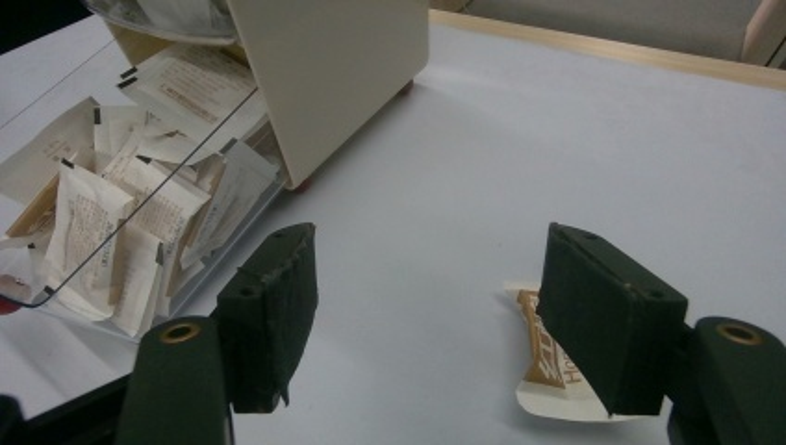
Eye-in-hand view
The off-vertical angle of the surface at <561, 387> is 85 deg.
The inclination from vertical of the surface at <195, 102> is 66 deg.
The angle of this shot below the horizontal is 50 deg.
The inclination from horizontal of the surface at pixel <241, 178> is 86 deg.
